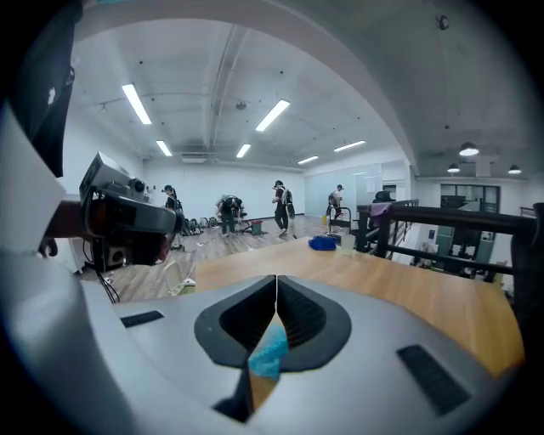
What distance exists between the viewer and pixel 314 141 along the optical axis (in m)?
5.181

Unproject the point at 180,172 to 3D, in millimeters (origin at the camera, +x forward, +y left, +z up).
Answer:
(4672, 4035, 1723)

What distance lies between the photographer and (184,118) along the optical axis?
2.652 metres

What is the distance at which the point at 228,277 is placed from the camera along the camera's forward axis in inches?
18.45

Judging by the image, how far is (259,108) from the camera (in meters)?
2.977

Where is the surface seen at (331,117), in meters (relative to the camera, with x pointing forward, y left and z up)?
(3.418, -1.846, 3.076)

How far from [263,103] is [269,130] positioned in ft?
4.679

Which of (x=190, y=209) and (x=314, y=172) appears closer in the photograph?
(x=190, y=209)

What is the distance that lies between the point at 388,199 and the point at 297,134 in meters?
4.143

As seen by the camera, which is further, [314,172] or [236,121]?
[314,172]

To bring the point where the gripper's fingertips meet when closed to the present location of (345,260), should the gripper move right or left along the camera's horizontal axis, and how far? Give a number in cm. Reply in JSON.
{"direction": "right", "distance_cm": 35.9}

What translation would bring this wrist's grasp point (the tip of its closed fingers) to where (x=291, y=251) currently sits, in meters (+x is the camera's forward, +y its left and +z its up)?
(0.626, -0.106, -0.177)

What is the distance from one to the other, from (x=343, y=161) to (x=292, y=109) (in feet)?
10.966

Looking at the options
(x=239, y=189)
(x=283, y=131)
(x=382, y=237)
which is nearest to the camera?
(x=382, y=237)

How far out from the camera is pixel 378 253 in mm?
646

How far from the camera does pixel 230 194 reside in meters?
5.746

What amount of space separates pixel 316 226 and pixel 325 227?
0.349 meters

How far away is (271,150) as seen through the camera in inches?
235.32

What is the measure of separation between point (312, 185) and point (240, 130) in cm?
442.4

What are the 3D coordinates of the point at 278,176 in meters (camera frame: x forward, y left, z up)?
(6.815, -0.219, 1.947)

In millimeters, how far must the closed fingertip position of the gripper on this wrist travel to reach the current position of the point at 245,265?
519

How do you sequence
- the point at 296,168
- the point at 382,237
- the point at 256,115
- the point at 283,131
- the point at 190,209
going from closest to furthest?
the point at 382,237, the point at 256,115, the point at 283,131, the point at 190,209, the point at 296,168

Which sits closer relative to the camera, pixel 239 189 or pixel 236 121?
pixel 236 121

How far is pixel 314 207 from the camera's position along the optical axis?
6602mm

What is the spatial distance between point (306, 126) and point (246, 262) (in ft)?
16.120

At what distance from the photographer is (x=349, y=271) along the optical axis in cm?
46.7

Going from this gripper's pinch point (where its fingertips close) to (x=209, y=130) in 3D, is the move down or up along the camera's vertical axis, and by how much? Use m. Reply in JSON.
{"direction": "up", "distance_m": 2.608}
